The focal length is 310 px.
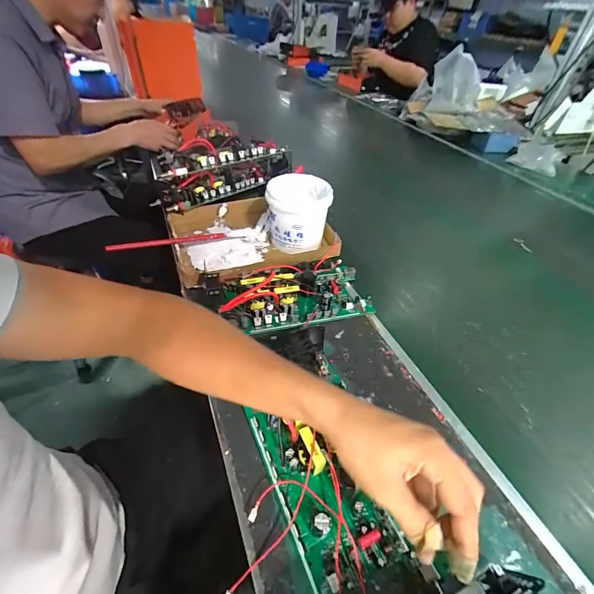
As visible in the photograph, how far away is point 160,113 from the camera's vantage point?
3.644 ft

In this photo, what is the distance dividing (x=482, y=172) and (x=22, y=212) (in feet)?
5.122

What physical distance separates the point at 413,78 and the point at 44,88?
170.4cm

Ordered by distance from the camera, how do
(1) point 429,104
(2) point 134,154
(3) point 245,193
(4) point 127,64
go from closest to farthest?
(3) point 245,193 → (4) point 127,64 → (1) point 429,104 → (2) point 134,154

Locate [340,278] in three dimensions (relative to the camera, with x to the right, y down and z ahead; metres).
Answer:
(0.081, -0.034, 0.577)

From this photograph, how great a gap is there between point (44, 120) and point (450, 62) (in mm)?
1505

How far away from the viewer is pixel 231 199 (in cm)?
71.4

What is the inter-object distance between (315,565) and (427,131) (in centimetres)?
146.0

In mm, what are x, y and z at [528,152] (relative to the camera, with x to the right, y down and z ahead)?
(881, -547, 1194)

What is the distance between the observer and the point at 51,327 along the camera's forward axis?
279mm

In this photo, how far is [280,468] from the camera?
0.349m

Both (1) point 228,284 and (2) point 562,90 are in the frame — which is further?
(2) point 562,90

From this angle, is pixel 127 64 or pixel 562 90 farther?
pixel 127 64

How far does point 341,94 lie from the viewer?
1.715m

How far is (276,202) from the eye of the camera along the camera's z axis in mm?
566

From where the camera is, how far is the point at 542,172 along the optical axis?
1.039 meters

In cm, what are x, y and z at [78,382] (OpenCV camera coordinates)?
(-84.8, 33.2, 122.3)

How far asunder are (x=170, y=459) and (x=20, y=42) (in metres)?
0.902

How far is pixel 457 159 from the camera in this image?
1.297m

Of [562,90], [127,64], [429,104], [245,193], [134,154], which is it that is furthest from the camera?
[134,154]

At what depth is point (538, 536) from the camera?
12.54 inches

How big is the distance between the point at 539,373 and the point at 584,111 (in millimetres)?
1322

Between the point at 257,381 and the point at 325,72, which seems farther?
the point at 325,72
